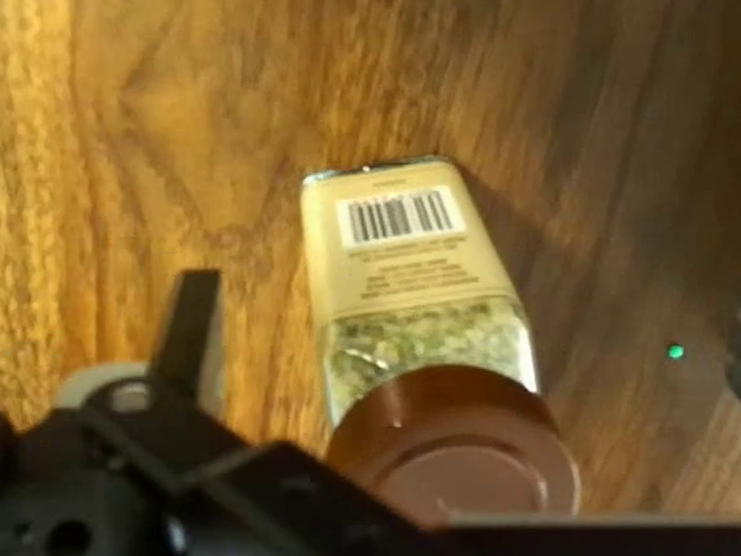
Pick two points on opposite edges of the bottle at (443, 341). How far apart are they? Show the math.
Actual size ≈ 4.1 cm
Edges: (319, 355), (529, 332)
Size in the image = √((529 − 319)² + (355 − 332)²) = 211 px
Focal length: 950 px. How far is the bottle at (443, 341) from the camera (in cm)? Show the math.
Depth = focal length × actual size / size in the image = 950 × 4.1 / 211 = 18.5 cm
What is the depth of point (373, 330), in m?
0.186
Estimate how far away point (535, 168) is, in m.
0.259
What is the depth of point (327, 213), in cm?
23.3
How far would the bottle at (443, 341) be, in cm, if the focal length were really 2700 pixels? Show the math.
Depth = focal length × actual size / size in the image = 2700 × 4.1 / 211 = 52.5 cm
